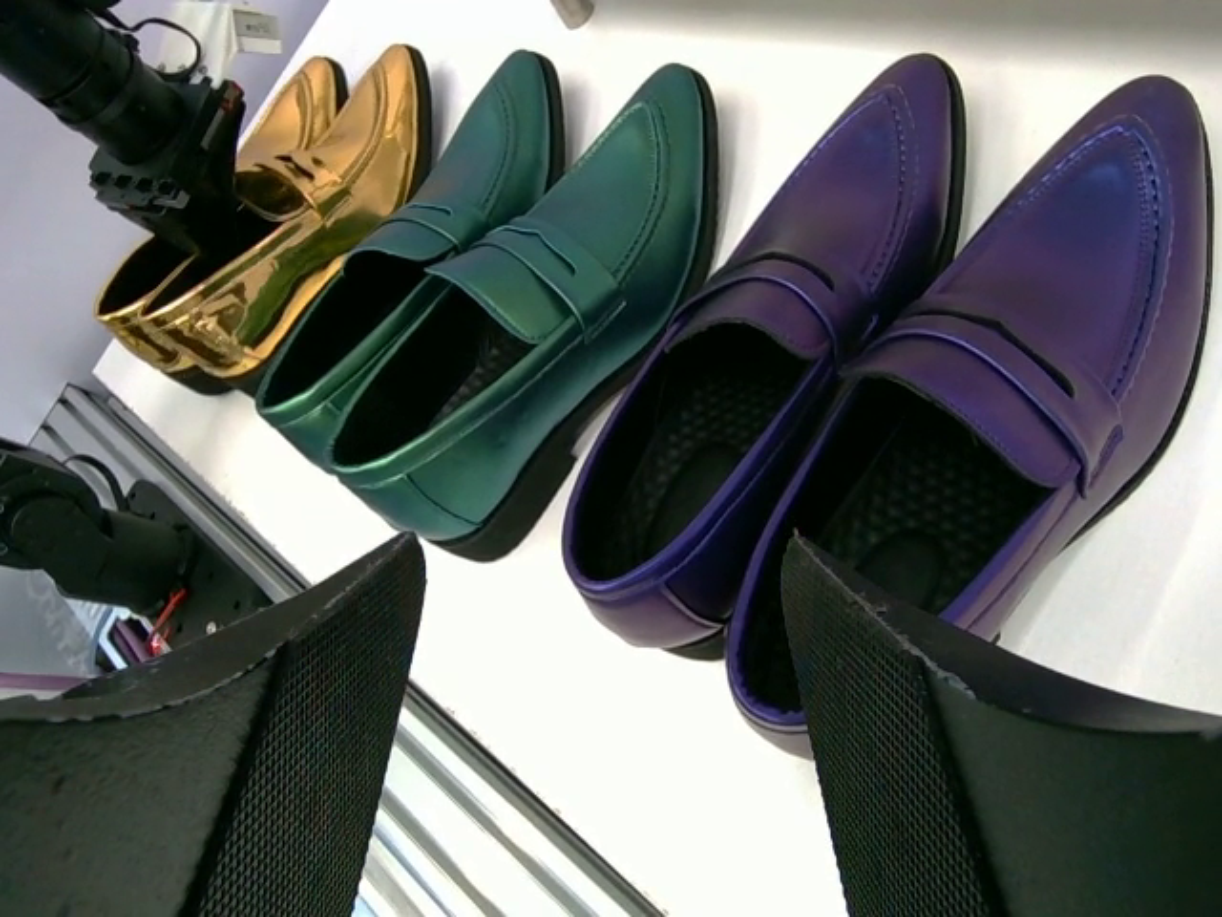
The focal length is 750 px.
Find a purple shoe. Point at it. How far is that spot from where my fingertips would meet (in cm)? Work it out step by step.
Where the fingertips would meet: pixel (599, 548), depth ≈ 14.9 cm
Purple shoe: pixel (1020, 400), depth ≈ 23.8 cm
Forward = object depth - fingertip depth = 23.8 - 14.9 = 8.9 cm
Right of the fingertips ≈ 13.3 cm
Down from the fingertips ≈ -3.6 cm
Total distance = √(forward² + right² + down²) = √(8.9² + 13.3² + (-3.6)²) = 16.4 cm
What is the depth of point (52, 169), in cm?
66.2
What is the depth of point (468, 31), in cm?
60.7
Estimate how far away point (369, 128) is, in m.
0.532
